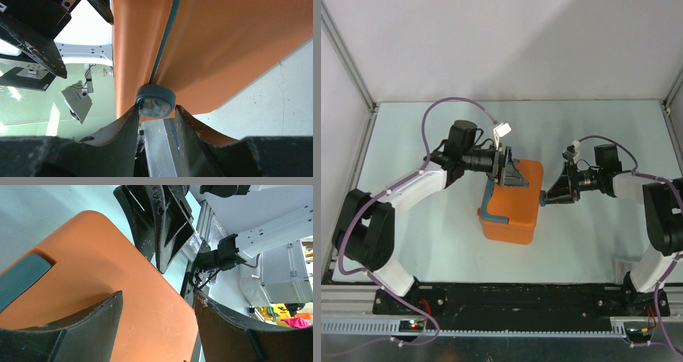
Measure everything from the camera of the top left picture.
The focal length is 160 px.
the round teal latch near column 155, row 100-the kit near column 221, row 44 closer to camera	the kit
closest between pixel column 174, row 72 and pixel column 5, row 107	pixel column 174, row 72
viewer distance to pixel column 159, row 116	15.0 centimetres
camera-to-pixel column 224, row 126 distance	23.9 centimetres
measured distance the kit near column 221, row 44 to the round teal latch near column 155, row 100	6.4 centimetres
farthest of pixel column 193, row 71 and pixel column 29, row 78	pixel column 29, row 78
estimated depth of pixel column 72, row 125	172.8 centimetres
